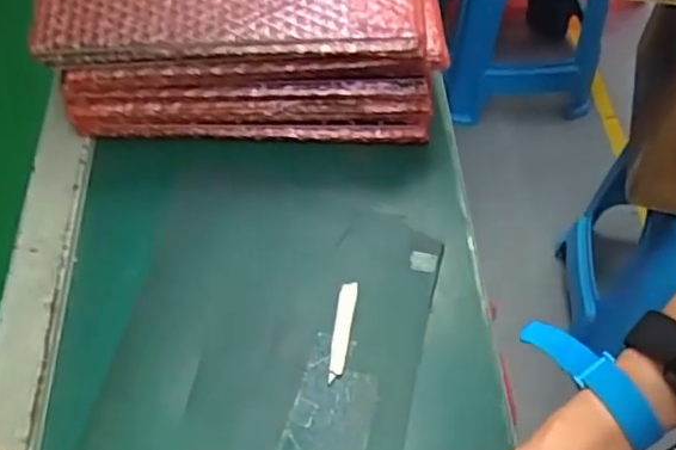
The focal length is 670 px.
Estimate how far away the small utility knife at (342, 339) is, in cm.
47.2
